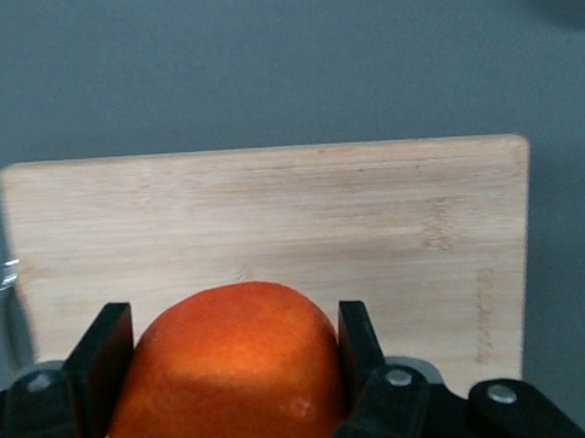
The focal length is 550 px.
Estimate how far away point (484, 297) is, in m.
0.360
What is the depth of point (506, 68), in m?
0.344
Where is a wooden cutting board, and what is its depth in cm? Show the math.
Location: (406, 228)
Edge pixels: (18, 288), (524, 262)
Apparent size = √((524 - 18)² + (288 - 262)²) = 507 px
Actual size ≈ 33.0 cm
Distance = focal length × actual size / apparent size = 550 × 33.0 / 507 = 35.8 cm
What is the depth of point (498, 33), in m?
0.340
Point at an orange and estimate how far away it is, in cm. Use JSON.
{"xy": [232, 391], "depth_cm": 12.8}
